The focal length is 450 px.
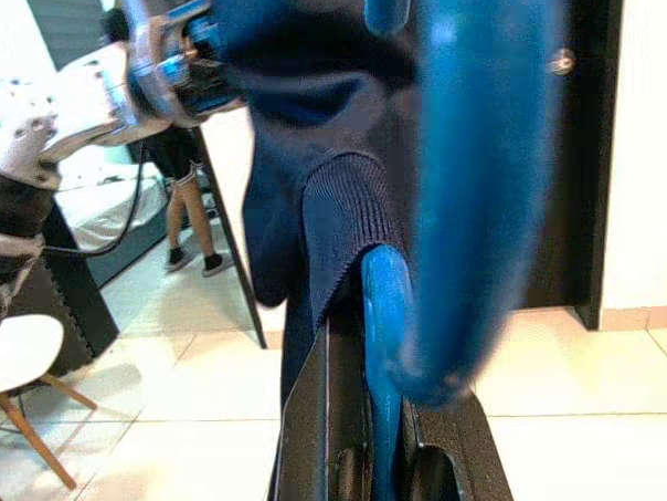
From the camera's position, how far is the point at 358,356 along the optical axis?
7.6cm

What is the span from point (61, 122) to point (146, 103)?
61 millimetres

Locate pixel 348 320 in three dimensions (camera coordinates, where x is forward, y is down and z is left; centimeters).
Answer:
(8.2, 1.3, -0.3)

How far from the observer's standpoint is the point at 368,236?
92mm

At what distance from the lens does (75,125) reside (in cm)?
27.6

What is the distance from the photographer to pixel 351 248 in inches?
3.71

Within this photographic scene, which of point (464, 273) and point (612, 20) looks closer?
point (464, 273)

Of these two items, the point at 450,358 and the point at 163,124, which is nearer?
the point at 450,358

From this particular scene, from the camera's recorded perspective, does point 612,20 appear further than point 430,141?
Yes

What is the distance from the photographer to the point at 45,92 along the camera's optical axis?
278 mm

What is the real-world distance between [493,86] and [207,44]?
9.07 inches

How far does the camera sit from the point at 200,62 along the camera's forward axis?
248 mm

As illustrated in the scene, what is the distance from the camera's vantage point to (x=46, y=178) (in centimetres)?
29.5

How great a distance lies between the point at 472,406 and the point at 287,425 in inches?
1.14

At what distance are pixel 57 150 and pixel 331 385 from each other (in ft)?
0.958

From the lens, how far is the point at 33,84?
0.279m

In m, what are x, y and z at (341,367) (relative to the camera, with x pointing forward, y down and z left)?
(0.074, 0.019, -0.001)

